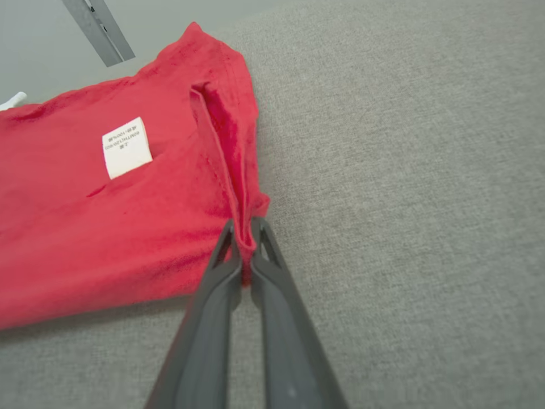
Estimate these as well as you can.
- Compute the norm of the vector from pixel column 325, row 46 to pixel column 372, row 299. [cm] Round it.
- Measured in 3D, the distance from pixel column 325, row 46 to pixel column 372, row 299 is 20 centimetres.
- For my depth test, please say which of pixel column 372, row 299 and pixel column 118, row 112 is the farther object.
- Of pixel column 372, row 299 and pixel column 118, row 112, the camera is farther from pixel column 118, row 112.
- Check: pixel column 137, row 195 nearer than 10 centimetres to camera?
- no
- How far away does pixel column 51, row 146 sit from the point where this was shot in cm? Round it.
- Seen from the camera, pixel column 51, row 146 lies at a depth of 20 centimetres.
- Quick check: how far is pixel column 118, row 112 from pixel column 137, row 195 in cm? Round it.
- The Euclidean distance from pixel column 118, row 112 to pixel column 137, row 195 measures 11 centimetres.
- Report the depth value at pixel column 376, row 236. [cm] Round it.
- Seen from the camera, pixel column 376, row 236 lies at a depth of 13 centimetres.
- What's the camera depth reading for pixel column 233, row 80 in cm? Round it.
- The depth at pixel column 233, row 80 is 21 centimetres.
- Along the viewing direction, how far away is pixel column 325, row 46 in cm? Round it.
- The estimated depth of pixel column 325, row 46 from the camera is 23 centimetres.
